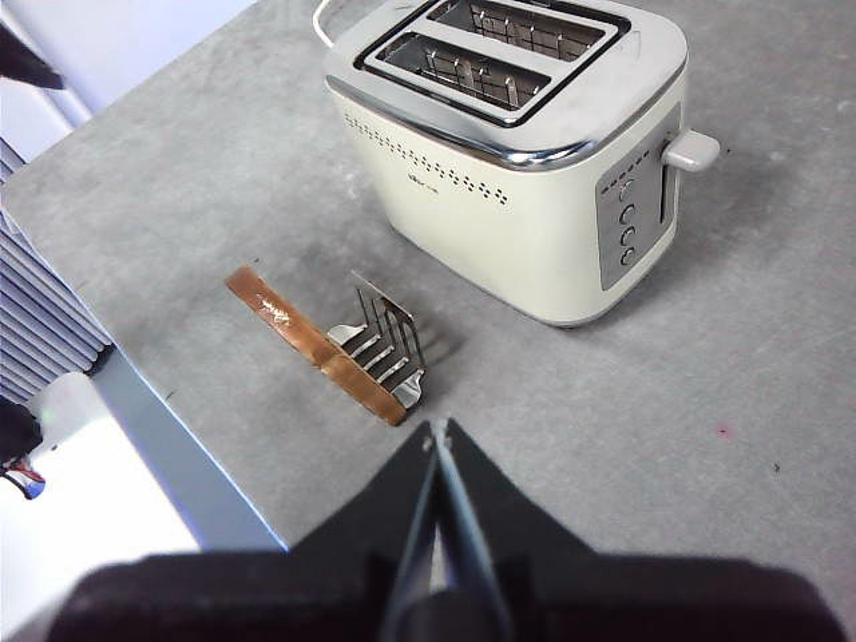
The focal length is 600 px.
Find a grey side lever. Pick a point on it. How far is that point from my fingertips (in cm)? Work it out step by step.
Where the fingertips would meet: at (443, 463), depth ≈ 12.3 cm
Grey side lever: at (689, 150), depth ≈ 36.8 cm
Forward = object depth - fingertip depth = 36.8 - 12.3 = 24.5 cm
Right of the fingertips ≈ 15.1 cm
Down from the fingertips ≈ -13.2 cm
Total distance = √(forward² + right² + down²) = √(24.5² + 15.1² + (-13.2)²) = 31.7 cm
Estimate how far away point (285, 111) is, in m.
0.762
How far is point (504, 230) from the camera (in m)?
0.398
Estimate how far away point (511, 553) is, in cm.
7.8
